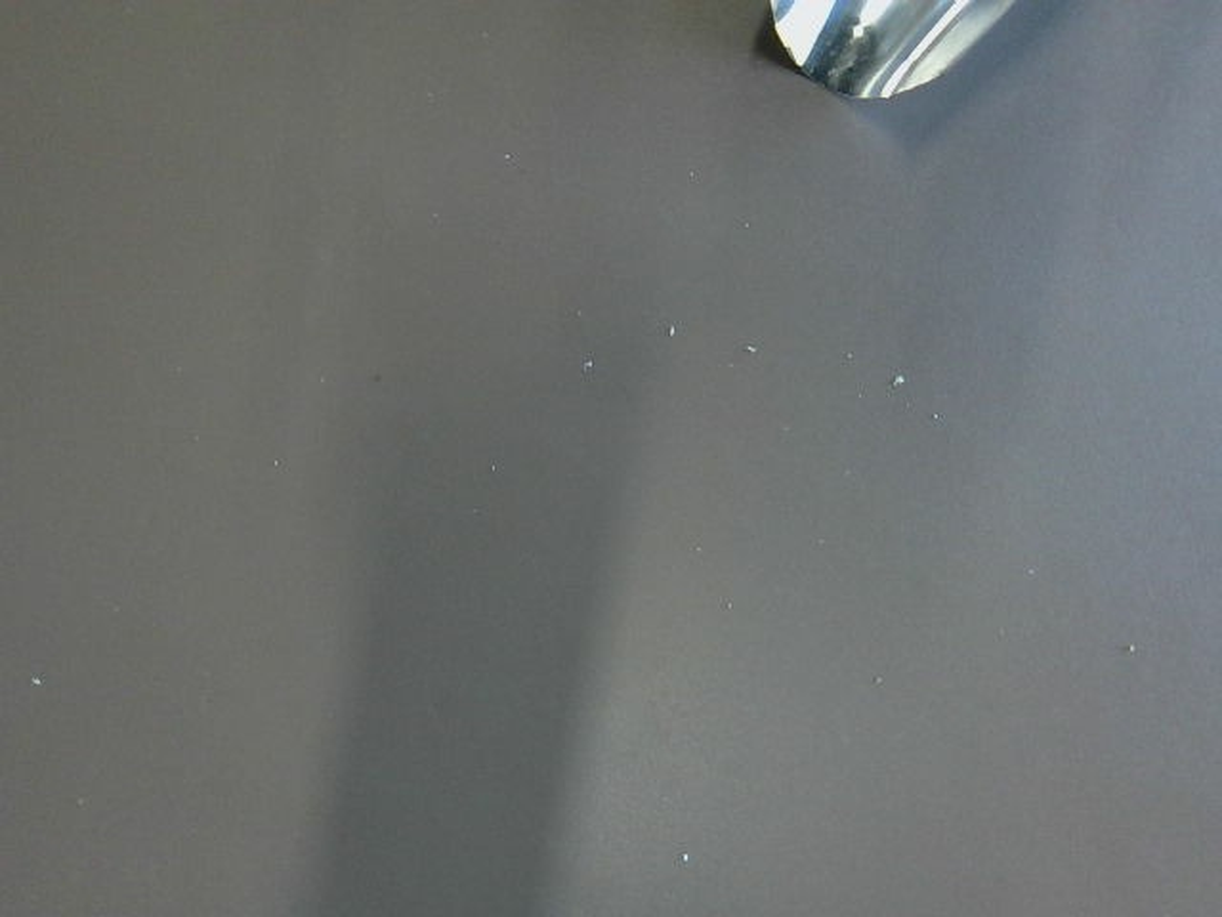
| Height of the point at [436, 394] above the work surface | 0 millimetres |
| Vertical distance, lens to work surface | 318 millimetres |
